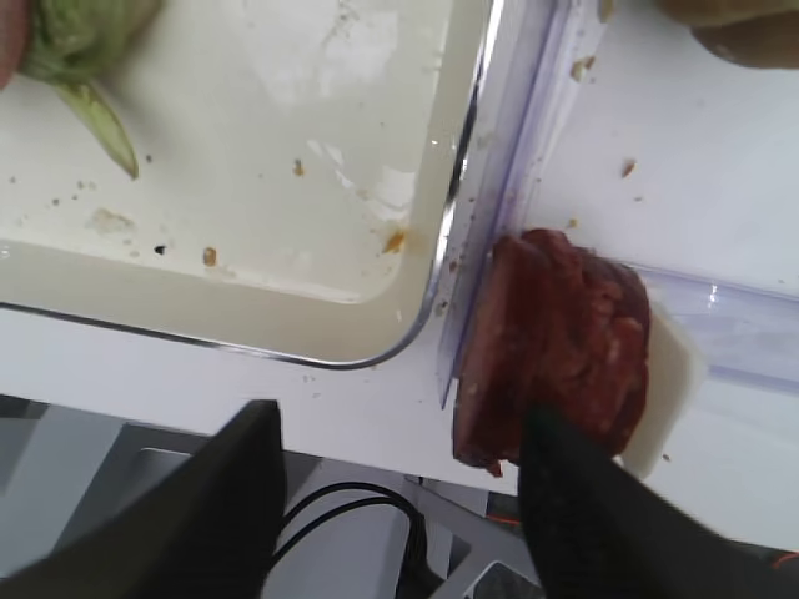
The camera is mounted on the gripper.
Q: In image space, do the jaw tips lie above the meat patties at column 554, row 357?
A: no
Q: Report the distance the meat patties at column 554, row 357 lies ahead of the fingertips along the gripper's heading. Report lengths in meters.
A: 0.026
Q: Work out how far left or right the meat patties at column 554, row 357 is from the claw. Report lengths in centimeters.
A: right: 3.6
